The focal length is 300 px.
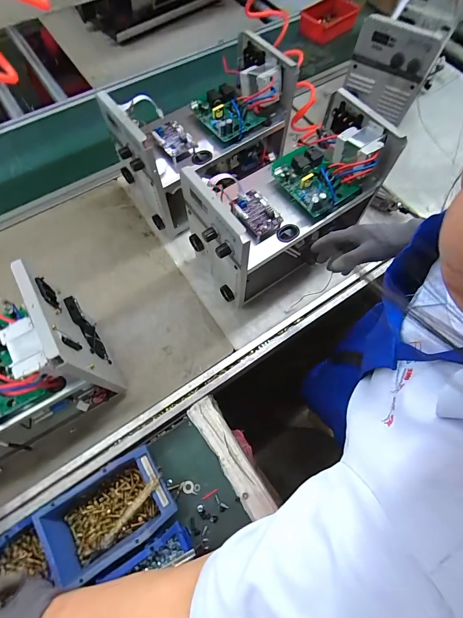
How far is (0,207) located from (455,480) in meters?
1.101

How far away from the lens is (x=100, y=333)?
2.138ft

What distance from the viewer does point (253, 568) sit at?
0.224 meters

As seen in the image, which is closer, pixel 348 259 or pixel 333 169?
pixel 348 259

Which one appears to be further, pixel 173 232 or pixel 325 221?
pixel 173 232

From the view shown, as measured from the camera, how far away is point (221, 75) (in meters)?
1.052

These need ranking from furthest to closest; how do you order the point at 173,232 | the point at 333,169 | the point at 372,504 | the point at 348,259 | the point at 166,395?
1. the point at 173,232
2. the point at 166,395
3. the point at 333,169
4. the point at 348,259
5. the point at 372,504

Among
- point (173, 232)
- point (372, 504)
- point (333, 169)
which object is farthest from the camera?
point (173, 232)

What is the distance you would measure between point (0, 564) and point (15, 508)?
0.089m

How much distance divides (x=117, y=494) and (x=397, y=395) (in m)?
0.493

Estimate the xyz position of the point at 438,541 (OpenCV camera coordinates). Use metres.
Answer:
(0.104, 0.117, 0.152)

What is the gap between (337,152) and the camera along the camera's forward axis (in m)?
0.596

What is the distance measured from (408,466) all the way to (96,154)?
3.298ft

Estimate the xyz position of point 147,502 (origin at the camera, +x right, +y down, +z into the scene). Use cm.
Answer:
(-14.2, 32.8, 51.3)

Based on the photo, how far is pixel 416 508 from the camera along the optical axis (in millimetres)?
169

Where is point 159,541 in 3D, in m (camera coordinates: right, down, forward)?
(-0.111, 0.356, 0.463)

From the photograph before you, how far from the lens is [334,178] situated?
0.569m

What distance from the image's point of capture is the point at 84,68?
39.51 inches

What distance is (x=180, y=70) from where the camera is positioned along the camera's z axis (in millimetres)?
1051

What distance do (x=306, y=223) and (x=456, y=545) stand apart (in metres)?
0.522

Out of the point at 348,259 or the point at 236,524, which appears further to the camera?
the point at 236,524

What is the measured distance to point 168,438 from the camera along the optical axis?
57.3 cm

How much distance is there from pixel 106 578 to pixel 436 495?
0.497m
